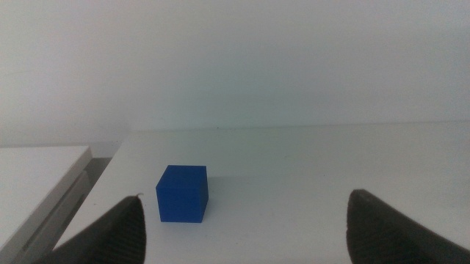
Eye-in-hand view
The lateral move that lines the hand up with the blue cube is 65 mm left.
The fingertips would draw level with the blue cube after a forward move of 232 mm.
